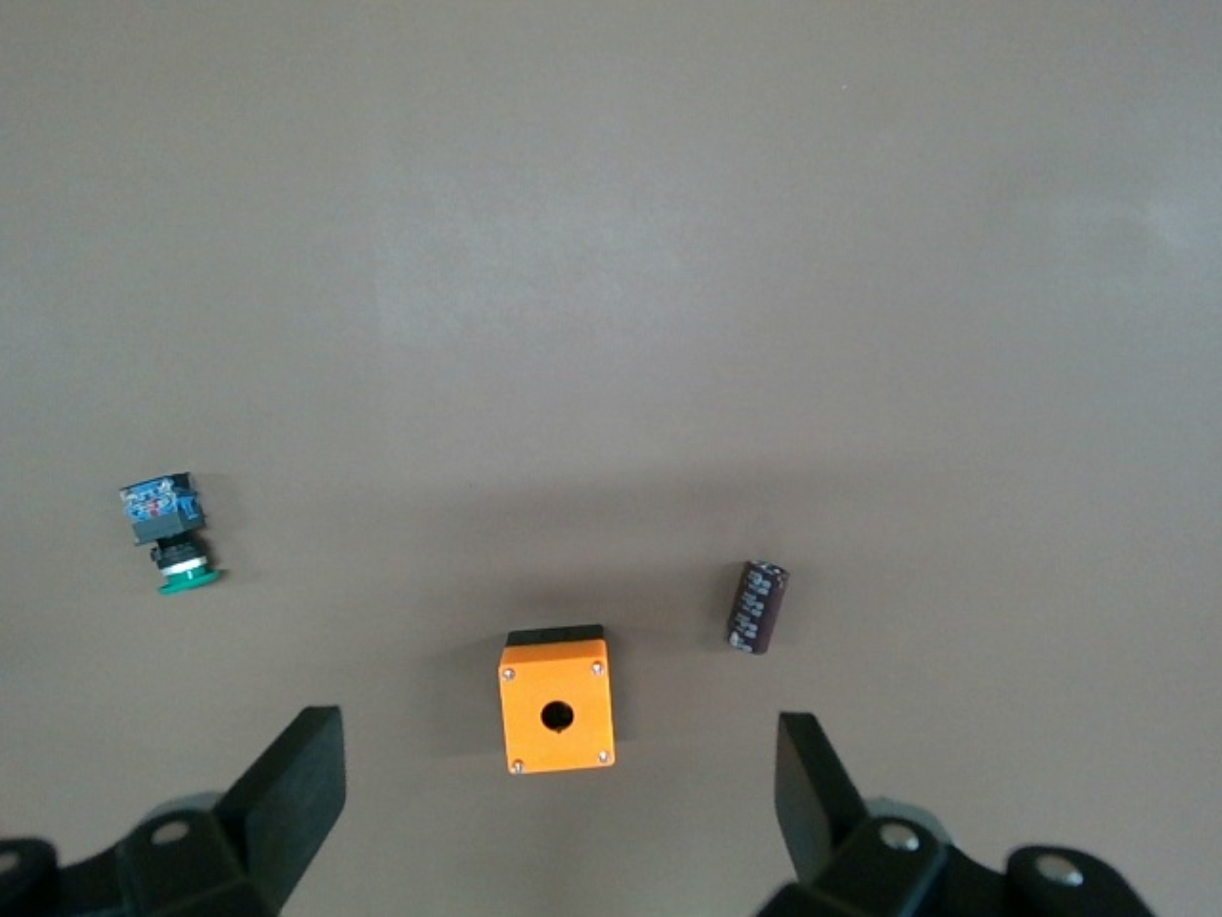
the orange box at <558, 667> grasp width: 7.0 centimeters
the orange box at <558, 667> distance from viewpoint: 48.5 centimeters
